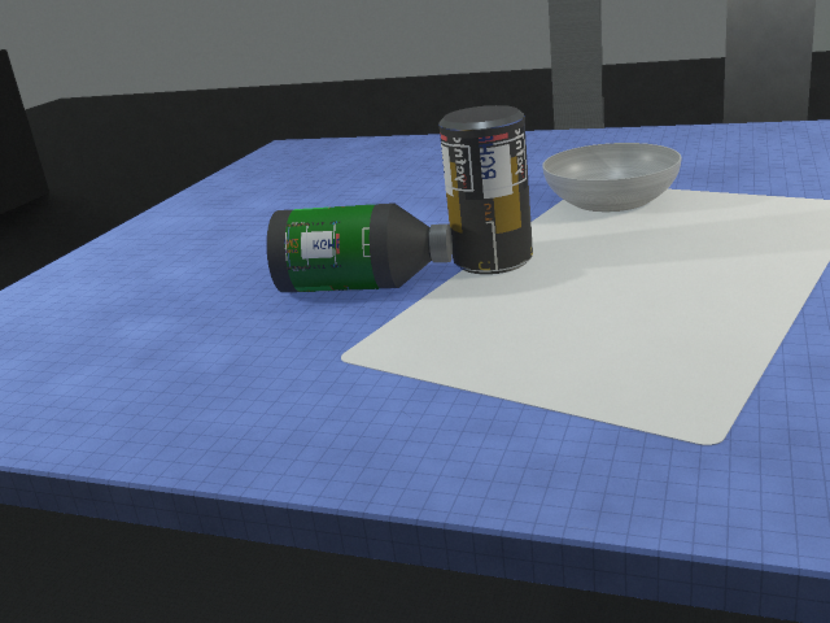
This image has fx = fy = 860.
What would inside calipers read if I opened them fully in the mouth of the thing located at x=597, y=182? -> about 0.12m
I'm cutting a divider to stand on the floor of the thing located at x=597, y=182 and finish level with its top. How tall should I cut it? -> about 0.04m
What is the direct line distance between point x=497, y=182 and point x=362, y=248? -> about 0.11m
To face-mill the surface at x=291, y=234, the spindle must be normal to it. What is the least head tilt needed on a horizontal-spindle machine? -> about 43 deg
